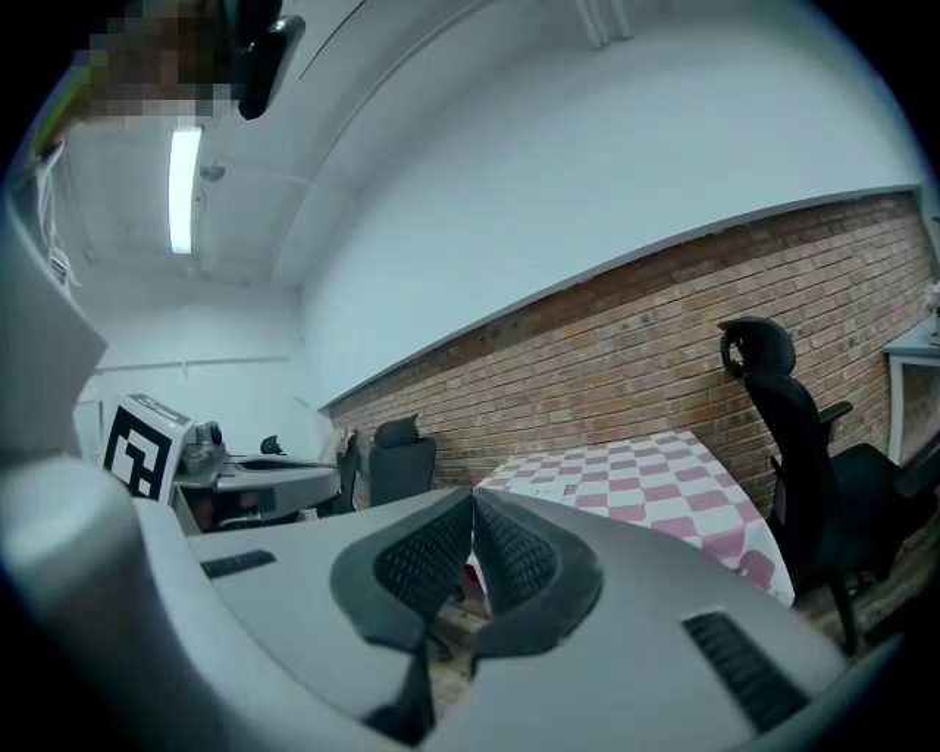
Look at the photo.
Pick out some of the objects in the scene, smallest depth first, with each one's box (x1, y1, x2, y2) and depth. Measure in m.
- black office chair: [369, 416, 464, 662], 1.159 m
- black office chair: [317, 432, 361, 518], 1.485 m

